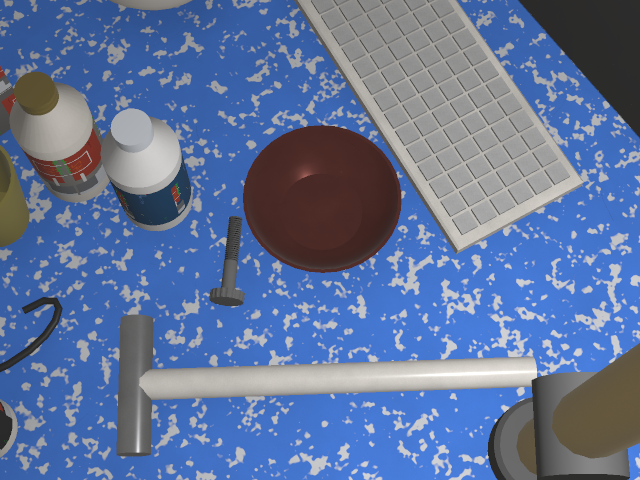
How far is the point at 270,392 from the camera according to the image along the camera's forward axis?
2.575 ft

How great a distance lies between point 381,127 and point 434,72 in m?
0.07

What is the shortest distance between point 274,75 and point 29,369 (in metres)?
0.34

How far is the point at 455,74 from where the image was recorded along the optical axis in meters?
0.89

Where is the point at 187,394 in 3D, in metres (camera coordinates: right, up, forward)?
(-0.105, -0.123, 0.782)

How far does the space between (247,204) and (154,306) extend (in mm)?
116

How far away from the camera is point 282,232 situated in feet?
2.77

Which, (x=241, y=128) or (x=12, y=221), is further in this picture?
(x=241, y=128)

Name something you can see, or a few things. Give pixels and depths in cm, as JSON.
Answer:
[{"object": "keyboard", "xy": [445, 111], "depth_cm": 87.3}, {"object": "bottle", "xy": [58, 137], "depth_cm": 75.2}]

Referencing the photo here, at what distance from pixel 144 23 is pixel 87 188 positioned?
180 mm

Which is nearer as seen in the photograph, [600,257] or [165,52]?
[600,257]

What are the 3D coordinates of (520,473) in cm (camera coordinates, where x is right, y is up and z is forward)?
(15.3, -17.8, 75.2)

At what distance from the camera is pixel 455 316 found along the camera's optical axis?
2.717ft

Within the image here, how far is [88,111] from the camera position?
771 millimetres

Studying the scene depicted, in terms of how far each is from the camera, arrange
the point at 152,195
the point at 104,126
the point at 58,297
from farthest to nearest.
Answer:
the point at 104,126 → the point at 58,297 → the point at 152,195

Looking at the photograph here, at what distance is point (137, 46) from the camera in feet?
2.98

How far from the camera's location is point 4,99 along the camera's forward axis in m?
0.84

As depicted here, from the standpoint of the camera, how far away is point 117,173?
2.466 feet
